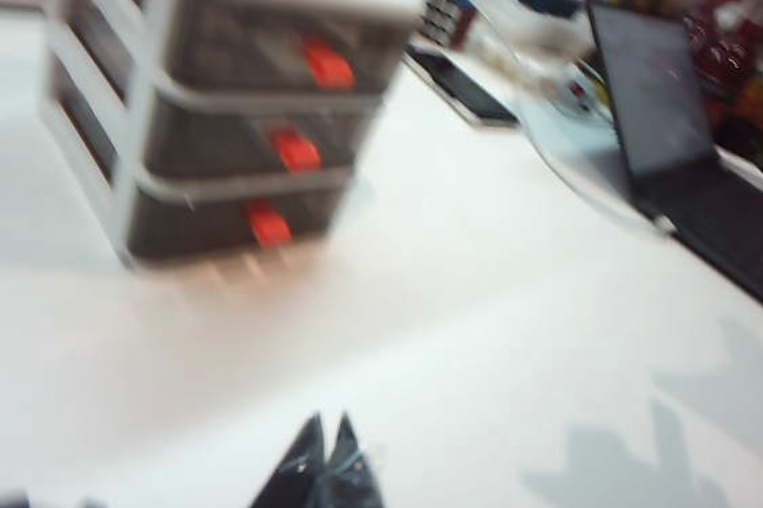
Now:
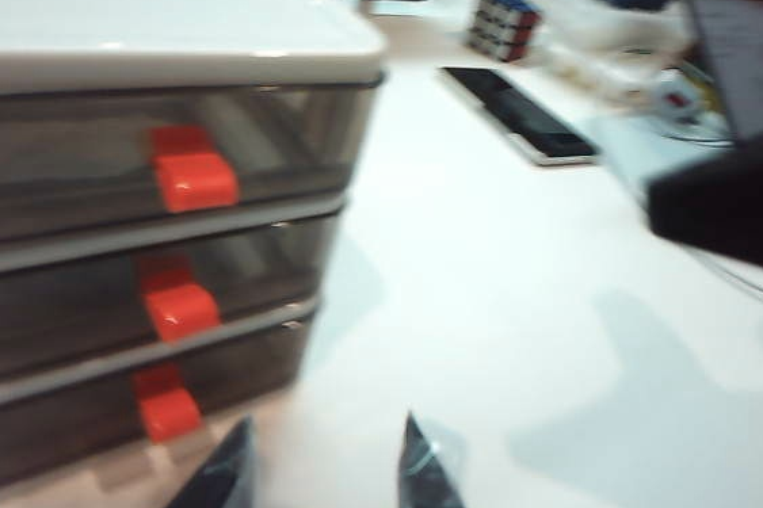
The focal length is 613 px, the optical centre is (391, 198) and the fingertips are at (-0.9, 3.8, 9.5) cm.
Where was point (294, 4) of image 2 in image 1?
out of view
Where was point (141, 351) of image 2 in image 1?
[265, 181]
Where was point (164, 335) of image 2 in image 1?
[288, 167]
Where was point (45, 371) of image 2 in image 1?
[215, 180]
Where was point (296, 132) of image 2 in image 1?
[352, 60]
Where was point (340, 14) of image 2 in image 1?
out of view
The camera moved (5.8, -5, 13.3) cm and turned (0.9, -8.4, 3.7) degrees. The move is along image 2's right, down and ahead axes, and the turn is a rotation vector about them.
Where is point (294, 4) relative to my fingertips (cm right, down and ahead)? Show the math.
Match in image 1: out of view, so can't triangulate
Depth ≈ 19.2 cm
Right of the camera = (x - centre x) * depth / focal length = (294 - 391) * 19.2 / 613 = -3.0 cm
Down from the camera = (y - centre y) * depth / focal length = (4 - 198) * 19.2 / 613 = -6.1 cm
Offset = (right, down, depth) - fingertips = (-3.0, -6.1, 19.2) - (-0.9, 3.8, 9.5) = (-2.1, -9.9, 9.7) cm
If I closed now, would that point be between the fingertips? no
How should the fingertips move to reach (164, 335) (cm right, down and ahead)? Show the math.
Match in image 1: (288, 167)
Lens distortion: small
Without the rotation = (288, 167) rotated by (-0.9, 8.4, -3.7) degrees = (377, 181)
Parallax in x = 377 - 164 = 213 px
Pixels from centre = 377 - 391 = -14 px
Depth = (focal length * move right - pixels from centre * move ahead) / parallax = (613 * 5.8 - (-14) * 13.3) / 213 = (3555.4 - (-186.2)) / 213 = 3741.6 / 213 = 17.6 cm
Right of the camera = (x - centre x) * depth / focal length = (164 - 391) * 17.6 / 613 = -6.5 cm
Down from the camera = (y - centre y) * depth / focal length = (335 - 198) * 17.6 / 613 = 3.9 cm
Offset = (right, down, depth) - fingertips = (-6.5, 3.9, 17.6) - (-0.9, 3.8, 9.5) = (-5.6, 0.1, 8.1) cm
If I closed now, would that point be between the fingertips? no
